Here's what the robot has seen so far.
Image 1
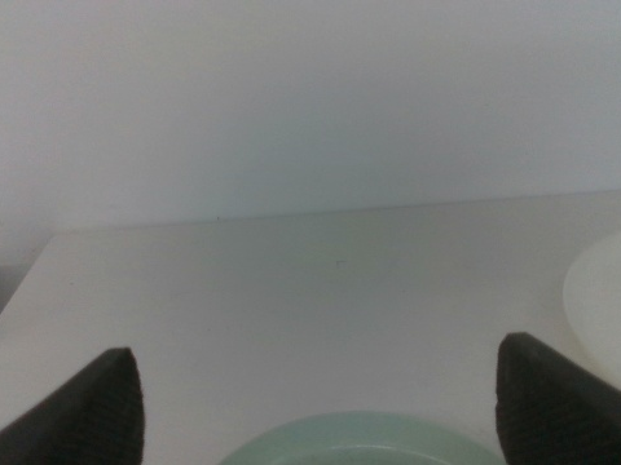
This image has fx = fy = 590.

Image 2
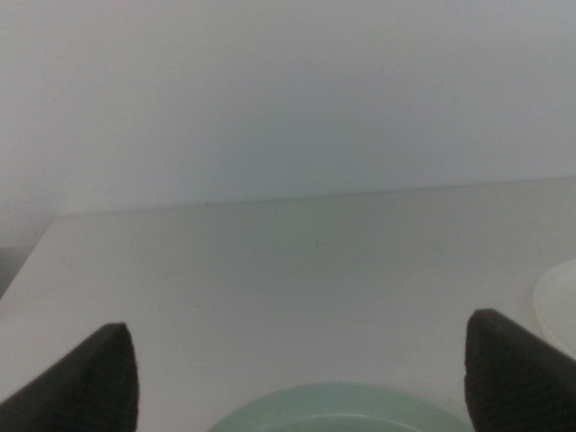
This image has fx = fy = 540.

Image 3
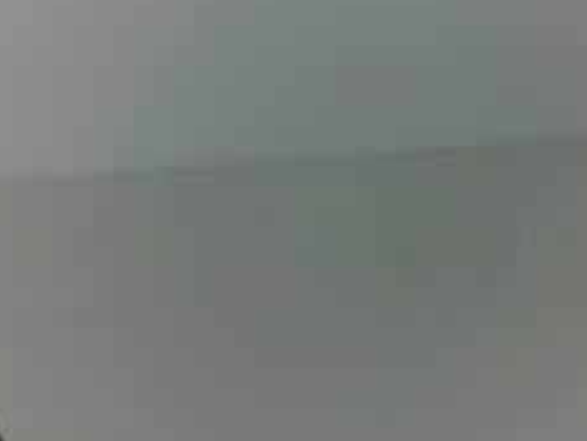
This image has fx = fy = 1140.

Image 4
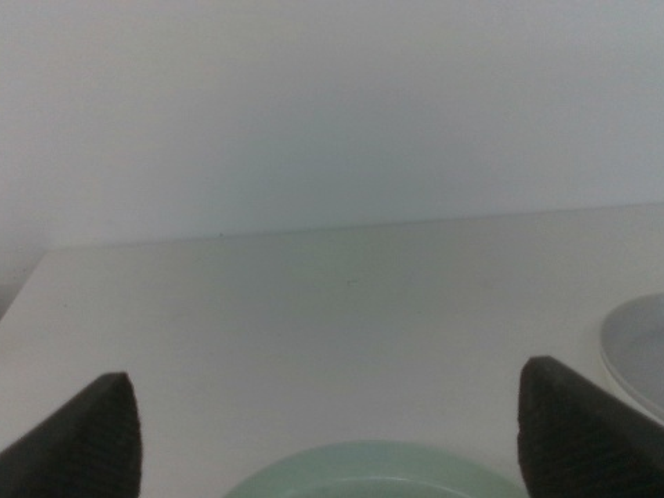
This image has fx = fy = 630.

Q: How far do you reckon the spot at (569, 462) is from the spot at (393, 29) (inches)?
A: Roughly 21.2 in
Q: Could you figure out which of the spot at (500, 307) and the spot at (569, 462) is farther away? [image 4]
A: The spot at (500, 307)
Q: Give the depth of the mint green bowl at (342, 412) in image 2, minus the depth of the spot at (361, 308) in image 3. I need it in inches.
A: -6.7 in
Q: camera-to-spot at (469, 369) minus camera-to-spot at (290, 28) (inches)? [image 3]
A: Roughly -6.0 in
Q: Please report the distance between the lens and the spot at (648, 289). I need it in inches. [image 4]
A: Roughly 21.1 in
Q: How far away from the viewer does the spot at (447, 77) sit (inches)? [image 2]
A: Roughly 24.1 in
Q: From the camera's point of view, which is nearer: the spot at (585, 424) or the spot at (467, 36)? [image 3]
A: The spot at (585, 424)
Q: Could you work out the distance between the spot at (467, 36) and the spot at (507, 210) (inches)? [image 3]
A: Roughly 4.0 in
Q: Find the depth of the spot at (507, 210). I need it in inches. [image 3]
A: Roughly 23.5 in
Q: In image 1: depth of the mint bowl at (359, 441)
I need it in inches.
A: Roughly 13.7 in
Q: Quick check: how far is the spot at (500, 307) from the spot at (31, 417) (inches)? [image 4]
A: Roughly 14.0 in
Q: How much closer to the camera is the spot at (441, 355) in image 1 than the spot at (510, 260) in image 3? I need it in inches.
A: 4.8 in
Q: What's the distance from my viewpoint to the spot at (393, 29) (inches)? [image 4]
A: Roughly 23.0 in
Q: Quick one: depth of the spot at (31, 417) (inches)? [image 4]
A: Roughly 16.0 in
